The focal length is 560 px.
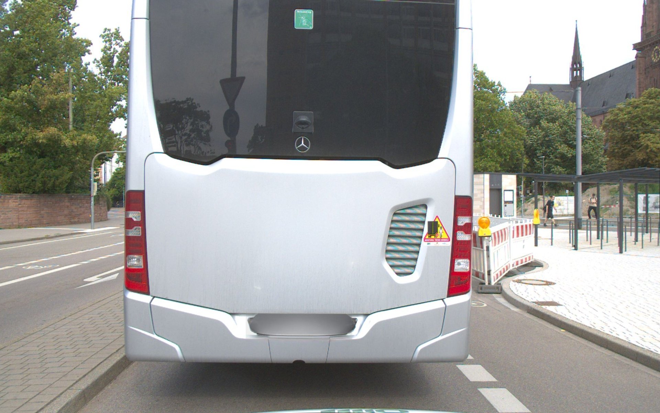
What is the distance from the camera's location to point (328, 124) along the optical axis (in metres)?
3.82

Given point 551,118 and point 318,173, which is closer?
point 318,173

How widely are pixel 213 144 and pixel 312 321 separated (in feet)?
4.37

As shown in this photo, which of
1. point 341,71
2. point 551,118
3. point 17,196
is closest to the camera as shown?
point 341,71

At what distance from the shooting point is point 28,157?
130 feet

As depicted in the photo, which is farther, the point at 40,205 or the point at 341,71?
the point at 40,205

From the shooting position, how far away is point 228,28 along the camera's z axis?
12.7ft

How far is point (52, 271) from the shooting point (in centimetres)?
1387

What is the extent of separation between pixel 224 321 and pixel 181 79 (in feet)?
5.23

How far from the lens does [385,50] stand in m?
3.74

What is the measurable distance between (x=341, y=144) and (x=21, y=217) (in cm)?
4158

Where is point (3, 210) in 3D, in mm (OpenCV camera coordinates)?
(-22479, 484, 37557)

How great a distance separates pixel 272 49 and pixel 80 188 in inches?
2077

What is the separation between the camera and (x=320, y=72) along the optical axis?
3790mm

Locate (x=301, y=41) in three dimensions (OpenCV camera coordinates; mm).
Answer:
(-224, -1029, 3704)

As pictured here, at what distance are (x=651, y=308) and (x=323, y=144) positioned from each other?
6.44 meters

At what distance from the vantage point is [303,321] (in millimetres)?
3709

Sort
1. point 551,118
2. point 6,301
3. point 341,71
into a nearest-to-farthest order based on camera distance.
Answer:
point 341,71, point 6,301, point 551,118

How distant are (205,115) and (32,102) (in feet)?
139

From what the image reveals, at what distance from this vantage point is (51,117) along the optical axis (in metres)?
41.5

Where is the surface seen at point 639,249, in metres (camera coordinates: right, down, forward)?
(9.91, 1.43, 18.11)

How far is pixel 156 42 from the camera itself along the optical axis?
150 inches
